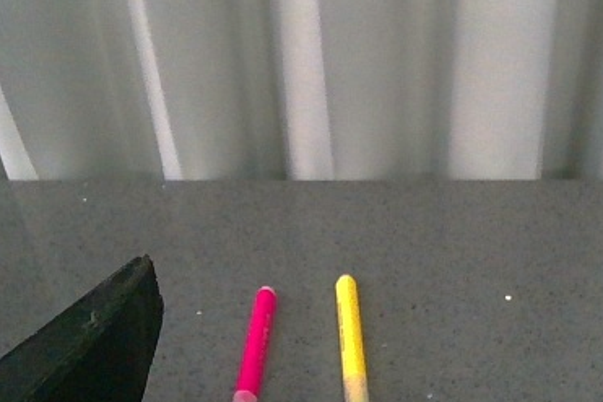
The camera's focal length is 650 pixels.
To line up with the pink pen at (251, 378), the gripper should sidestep left.
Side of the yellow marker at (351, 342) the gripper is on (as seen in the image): right
